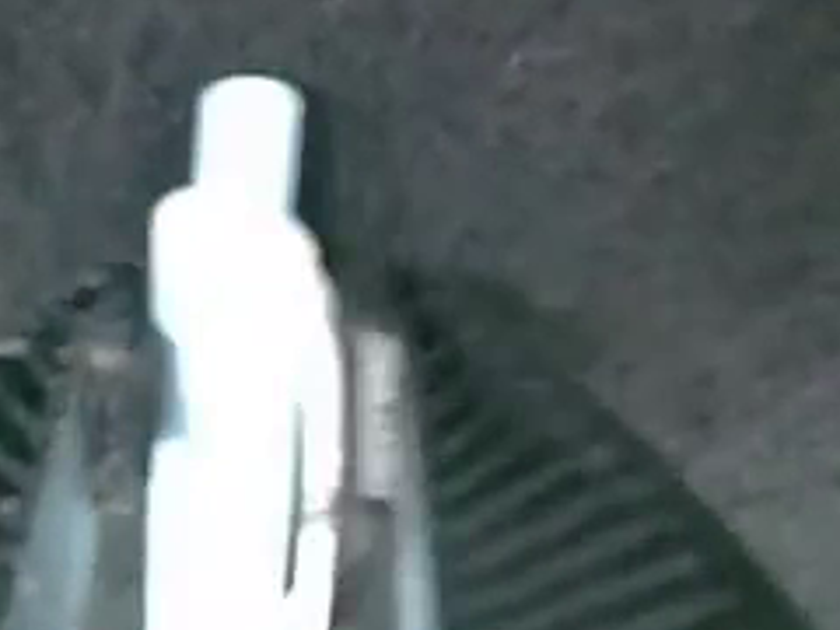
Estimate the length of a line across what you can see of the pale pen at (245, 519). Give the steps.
Actual size ≈ 1.5 cm
Edge pixels: (144, 518), (333, 521)
Size in the image = √((333 − 144)² + (521 − 518)²) = 189 px
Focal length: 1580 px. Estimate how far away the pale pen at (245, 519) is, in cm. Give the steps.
Depth = focal length × actual size / size in the image = 1580 × 1.5 / 189 = 12.5 cm
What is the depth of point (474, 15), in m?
0.112
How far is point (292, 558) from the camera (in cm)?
12.9
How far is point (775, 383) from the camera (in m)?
0.127
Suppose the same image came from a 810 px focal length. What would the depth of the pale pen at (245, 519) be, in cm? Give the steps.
Depth = focal length × actual size / size in the image = 810 × 1.5 / 189 = 6.4 cm
